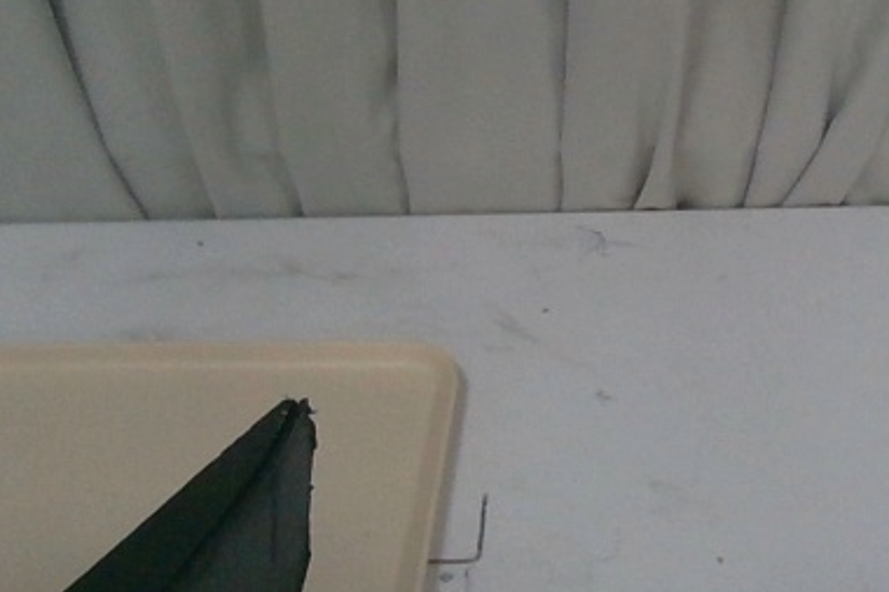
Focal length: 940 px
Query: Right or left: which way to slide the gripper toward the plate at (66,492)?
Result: Should be left.
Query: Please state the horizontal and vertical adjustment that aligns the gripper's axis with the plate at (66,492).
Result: Move the gripper 248mm left and 266mm down.
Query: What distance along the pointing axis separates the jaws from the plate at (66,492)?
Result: 227mm forward.
